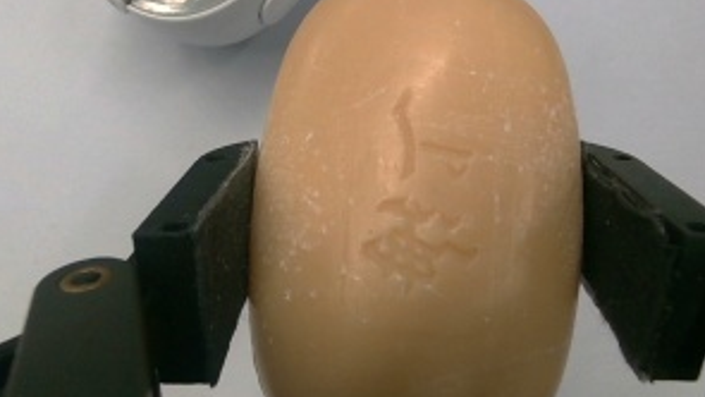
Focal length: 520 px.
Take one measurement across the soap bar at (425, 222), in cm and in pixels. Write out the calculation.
Physical size ≈ 5.7 cm
Opposite edges: (254, 222), (579, 222)
Size in the image = 579 − 254 = 325 px
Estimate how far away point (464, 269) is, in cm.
7.9
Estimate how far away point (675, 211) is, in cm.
7.8
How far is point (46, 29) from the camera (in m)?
0.22
